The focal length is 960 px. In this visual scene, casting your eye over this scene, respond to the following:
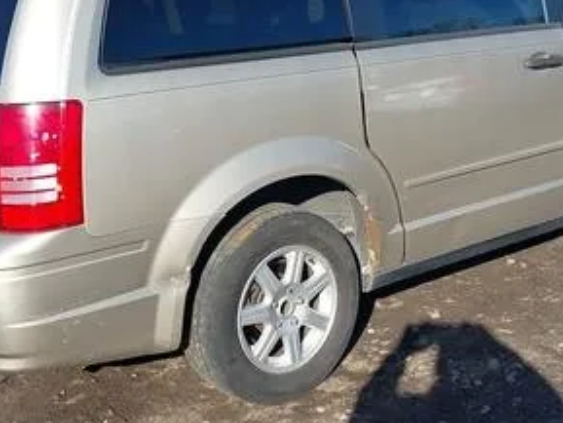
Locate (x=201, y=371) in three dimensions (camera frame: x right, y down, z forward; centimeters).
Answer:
(-29, 58, 354)

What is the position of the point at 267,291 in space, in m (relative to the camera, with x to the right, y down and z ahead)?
(-0.05, 0.29, 3.60)

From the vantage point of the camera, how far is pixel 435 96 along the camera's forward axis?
391cm

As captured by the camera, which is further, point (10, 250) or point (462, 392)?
point (462, 392)

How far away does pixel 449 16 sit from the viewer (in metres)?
4.06

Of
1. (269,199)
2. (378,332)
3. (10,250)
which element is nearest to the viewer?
(10,250)

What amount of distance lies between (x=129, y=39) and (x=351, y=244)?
127 centimetres

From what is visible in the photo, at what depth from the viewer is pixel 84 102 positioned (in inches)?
118

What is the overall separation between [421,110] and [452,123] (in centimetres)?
19

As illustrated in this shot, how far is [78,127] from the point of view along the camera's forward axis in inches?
118

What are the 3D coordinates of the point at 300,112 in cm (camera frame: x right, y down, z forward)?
(7, -36, 350)

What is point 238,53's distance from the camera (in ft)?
11.1

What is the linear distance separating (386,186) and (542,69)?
3.40 ft

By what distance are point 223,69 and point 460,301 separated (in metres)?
1.87

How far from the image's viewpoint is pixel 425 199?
4.00m

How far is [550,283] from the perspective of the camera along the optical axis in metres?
4.74

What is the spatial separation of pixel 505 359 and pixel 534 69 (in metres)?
1.28

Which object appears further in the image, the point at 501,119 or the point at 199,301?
the point at 501,119

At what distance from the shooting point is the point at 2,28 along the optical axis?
3116mm

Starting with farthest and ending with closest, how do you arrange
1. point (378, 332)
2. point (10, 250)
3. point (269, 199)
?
point (378, 332) > point (269, 199) > point (10, 250)

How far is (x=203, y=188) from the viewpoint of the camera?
3291mm

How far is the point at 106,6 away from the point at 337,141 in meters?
1.03

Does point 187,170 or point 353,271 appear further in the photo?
point 353,271
